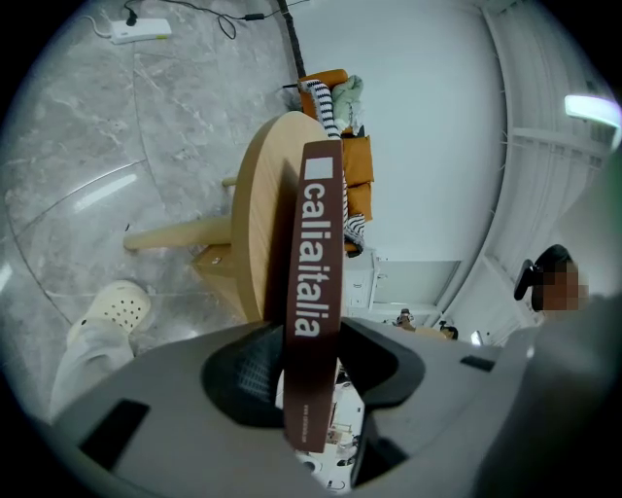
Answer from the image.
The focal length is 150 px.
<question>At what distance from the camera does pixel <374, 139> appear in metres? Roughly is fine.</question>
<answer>1.19 metres</answer>
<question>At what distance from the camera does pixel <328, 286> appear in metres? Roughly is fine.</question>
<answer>0.08 metres</answer>
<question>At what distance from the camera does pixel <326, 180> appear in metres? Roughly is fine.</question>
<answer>0.09 metres</answer>
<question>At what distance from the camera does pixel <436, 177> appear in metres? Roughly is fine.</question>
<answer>1.20 metres</answer>
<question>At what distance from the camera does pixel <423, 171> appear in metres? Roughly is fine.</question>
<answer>1.22 metres</answer>
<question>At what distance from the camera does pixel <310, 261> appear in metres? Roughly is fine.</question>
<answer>0.08 metres</answer>
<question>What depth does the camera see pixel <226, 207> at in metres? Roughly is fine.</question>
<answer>0.58 metres</answer>
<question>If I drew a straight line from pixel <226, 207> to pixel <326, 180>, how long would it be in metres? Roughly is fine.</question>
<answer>0.63 metres</answer>
